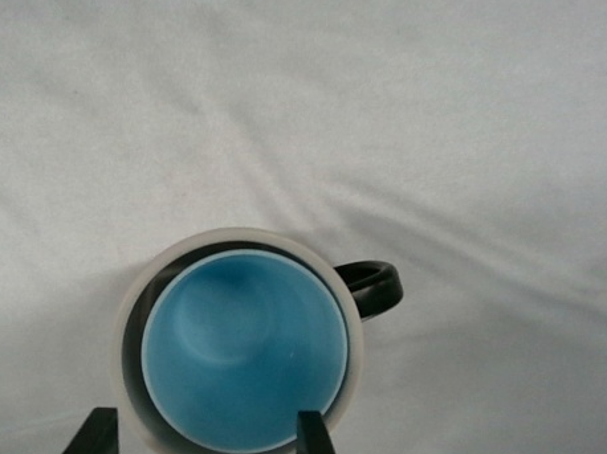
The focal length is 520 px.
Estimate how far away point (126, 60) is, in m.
0.26
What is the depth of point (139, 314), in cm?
18.3
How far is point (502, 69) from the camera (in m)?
0.28
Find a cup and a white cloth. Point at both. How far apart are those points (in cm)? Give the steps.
Cup: pixel (241, 335), depth ≈ 26.3 cm
White cloth: pixel (44, 106), depth ≈ 25.9 cm
Gap in the image plane ≈ 15.4 cm
Depth gap = 26.3 - 25.9 = 0.4 cm
Distance = sqrt(gap in the image plane^2 + depth gap^2) = sqrt(15.4^2 + 0.4^2) = 15.4 cm
